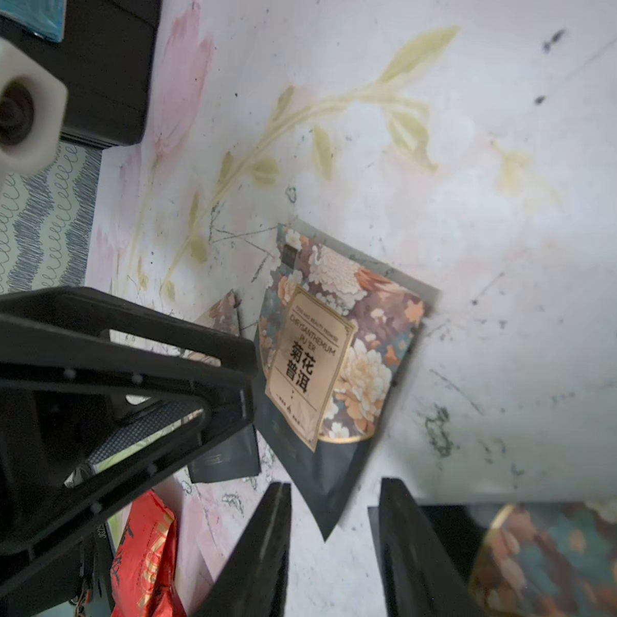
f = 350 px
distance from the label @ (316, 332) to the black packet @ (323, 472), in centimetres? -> roughly 4.9 centimetres
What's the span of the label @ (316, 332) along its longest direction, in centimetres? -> Around 5.0 centimetres, longest side.
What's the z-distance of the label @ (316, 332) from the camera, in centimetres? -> I'd say 13.7 centimetres.
